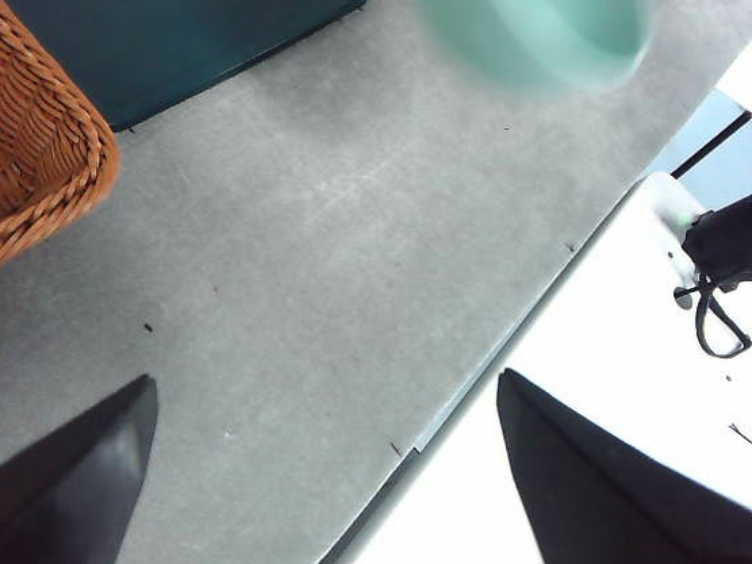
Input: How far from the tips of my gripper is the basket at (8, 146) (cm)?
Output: 27.8 centimeters
